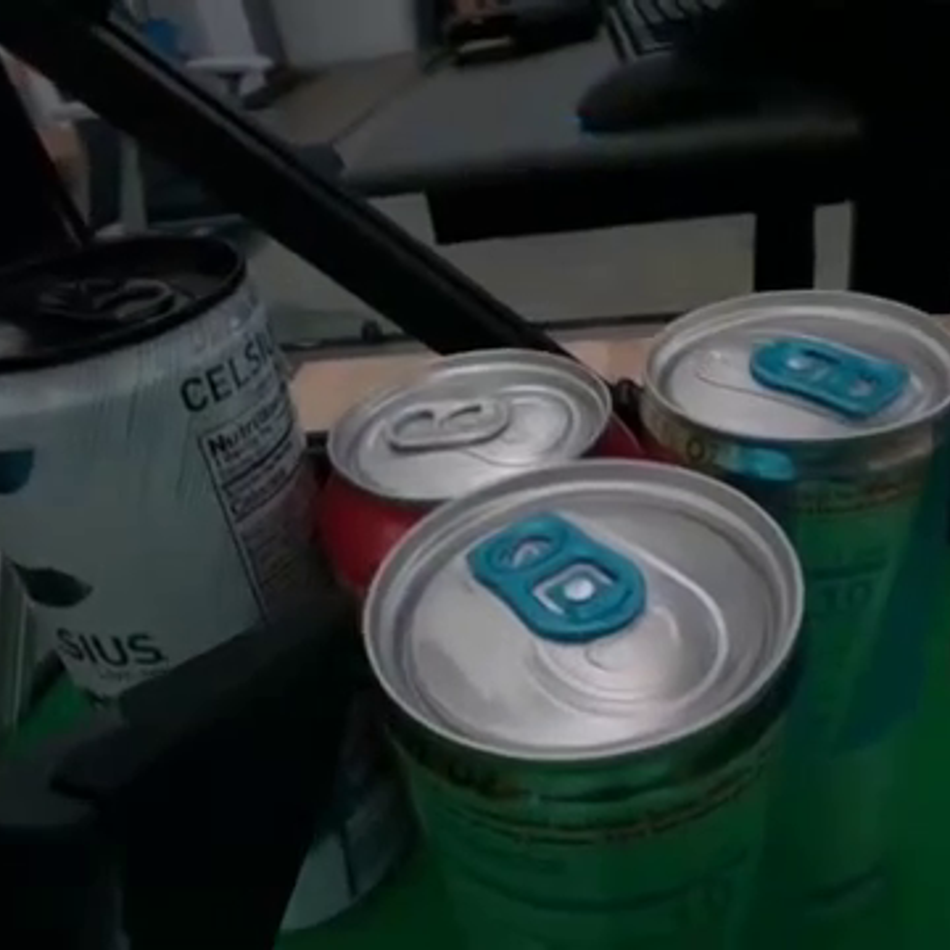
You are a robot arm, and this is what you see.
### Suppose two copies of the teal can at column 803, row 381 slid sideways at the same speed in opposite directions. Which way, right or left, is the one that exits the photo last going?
Left

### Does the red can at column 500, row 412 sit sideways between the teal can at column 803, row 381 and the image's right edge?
No

